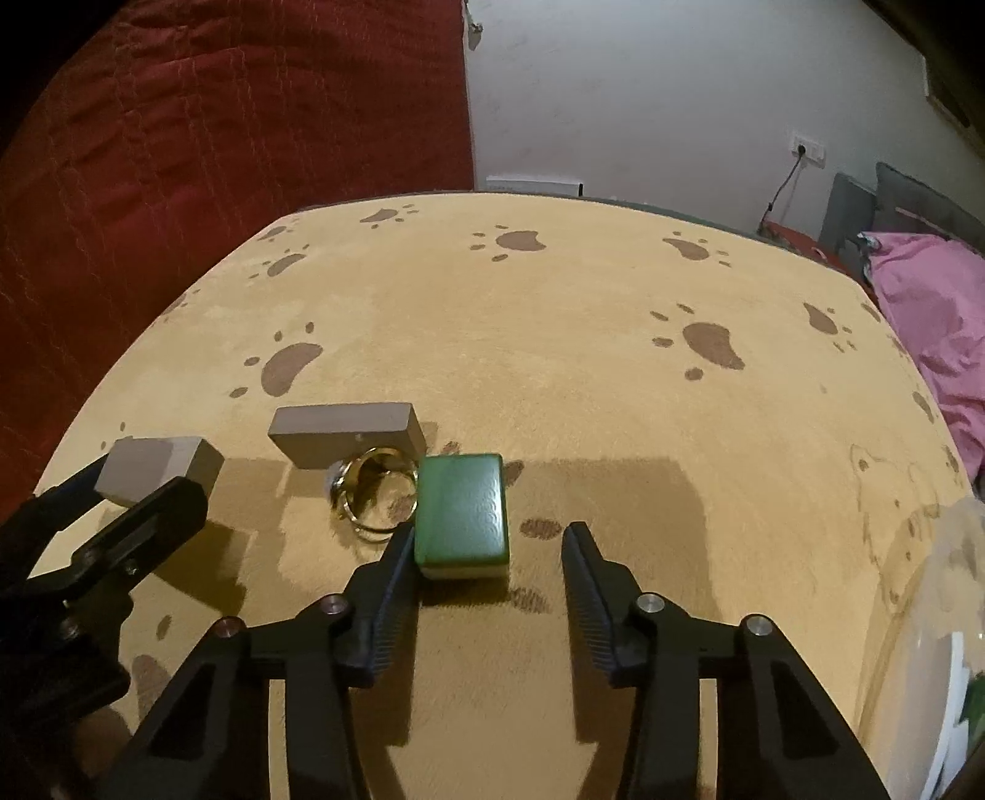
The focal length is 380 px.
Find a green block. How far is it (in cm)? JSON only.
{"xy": [460, 520], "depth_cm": 11.5}
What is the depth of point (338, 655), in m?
0.063
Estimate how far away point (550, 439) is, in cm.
15.5
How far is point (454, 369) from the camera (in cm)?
18.4
